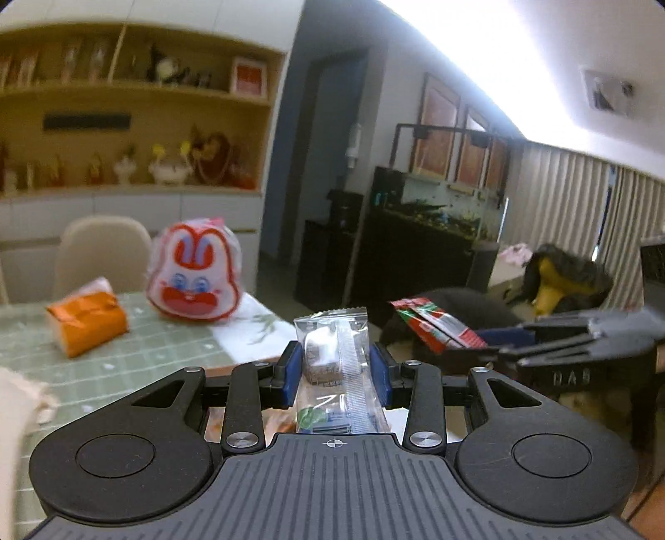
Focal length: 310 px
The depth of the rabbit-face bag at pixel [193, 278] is 58.9cm.
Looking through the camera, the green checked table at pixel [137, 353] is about 47.0cm away.
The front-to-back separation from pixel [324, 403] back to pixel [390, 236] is 220.7cm.
